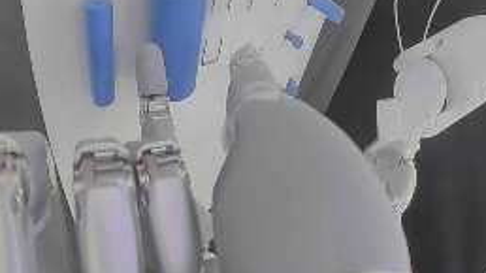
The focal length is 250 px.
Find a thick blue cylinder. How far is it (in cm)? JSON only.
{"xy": [178, 31], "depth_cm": 13.2}
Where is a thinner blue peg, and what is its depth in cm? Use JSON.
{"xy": [98, 49], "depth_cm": 12.0}
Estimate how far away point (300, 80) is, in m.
0.425
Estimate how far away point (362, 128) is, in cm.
85.4
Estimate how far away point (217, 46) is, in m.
0.196
